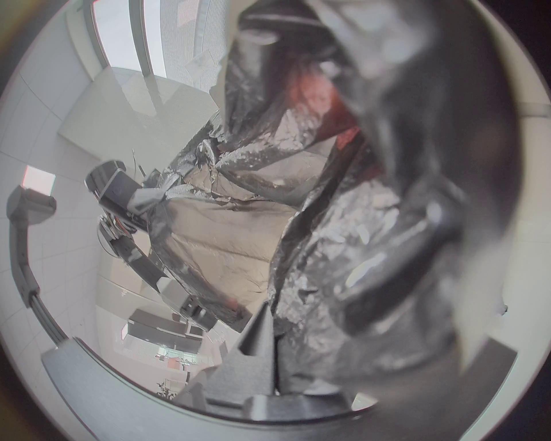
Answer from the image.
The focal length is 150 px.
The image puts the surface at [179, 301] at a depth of 14.7 inches.
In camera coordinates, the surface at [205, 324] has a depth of 15.9 inches.
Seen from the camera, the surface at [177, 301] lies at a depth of 14.7 inches.
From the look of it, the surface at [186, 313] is 14.9 inches from the camera.
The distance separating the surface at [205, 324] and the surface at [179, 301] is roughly 4.6 inches.
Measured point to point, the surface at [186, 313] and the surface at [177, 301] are 1.9 inches apart.
